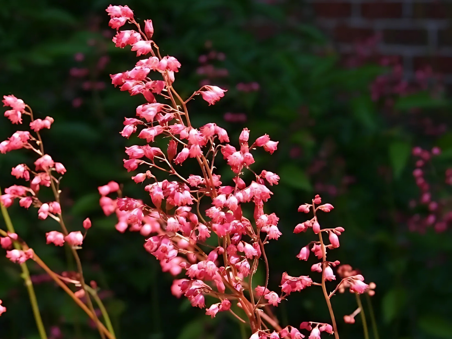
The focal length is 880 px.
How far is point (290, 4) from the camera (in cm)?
391.4
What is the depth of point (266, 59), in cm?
330.6
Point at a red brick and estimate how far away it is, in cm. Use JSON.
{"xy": [405, 36], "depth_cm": 383.0}
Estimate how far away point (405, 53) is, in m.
3.861
